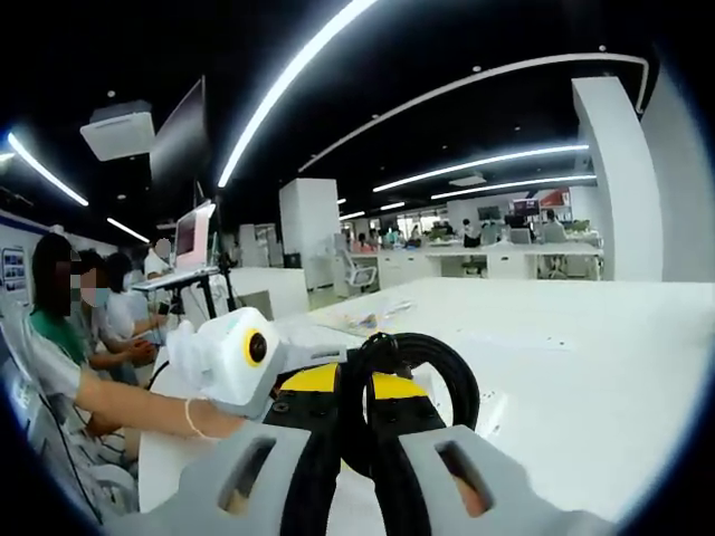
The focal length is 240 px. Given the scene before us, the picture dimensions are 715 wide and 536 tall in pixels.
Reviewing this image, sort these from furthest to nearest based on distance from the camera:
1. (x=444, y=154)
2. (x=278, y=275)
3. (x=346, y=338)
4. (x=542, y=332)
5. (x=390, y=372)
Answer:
(x=444, y=154) → (x=278, y=275) → (x=346, y=338) → (x=542, y=332) → (x=390, y=372)

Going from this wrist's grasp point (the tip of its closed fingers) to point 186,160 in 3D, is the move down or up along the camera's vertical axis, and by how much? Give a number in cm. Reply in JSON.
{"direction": "up", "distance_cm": 44.8}

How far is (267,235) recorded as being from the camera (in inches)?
201.04

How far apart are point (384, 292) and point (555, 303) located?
63.9 centimetres

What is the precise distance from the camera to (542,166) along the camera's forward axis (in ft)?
11.338

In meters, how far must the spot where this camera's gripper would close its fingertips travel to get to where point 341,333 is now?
0.433

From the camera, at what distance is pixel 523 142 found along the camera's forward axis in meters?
2.948

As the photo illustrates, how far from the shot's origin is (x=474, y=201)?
460.9 centimetres

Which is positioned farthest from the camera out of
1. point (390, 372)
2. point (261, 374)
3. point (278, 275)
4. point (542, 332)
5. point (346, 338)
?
point (278, 275)

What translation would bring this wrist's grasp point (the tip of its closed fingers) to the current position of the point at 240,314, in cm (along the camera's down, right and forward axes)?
(-2.1, -9.7, 3.2)

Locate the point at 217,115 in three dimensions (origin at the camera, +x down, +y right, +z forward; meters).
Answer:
(-1.908, -1.724, 2.118)

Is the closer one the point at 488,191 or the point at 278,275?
the point at 278,275

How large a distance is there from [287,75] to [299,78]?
453 mm

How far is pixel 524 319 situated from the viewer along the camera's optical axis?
1.410ft

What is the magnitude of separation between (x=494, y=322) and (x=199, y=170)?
38.05 inches

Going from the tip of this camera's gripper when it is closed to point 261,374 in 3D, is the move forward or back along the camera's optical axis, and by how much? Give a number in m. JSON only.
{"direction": "forward", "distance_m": 0.036}

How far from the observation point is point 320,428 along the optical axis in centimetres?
6.5

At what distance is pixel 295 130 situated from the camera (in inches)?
119.84

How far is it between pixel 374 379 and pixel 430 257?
2.757 metres

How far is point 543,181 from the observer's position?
3582 millimetres

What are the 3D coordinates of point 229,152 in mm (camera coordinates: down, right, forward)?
(-1866, -2024, 3087)

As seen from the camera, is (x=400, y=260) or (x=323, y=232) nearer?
(x=400, y=260)

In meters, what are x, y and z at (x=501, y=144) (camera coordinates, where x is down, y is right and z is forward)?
(-2.238, 2.632, 3.249)

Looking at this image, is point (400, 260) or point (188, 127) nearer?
point (188, 127)

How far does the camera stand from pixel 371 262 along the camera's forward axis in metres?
3.556

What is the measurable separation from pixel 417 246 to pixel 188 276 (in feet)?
11.368

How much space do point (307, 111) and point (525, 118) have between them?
316.3 cm
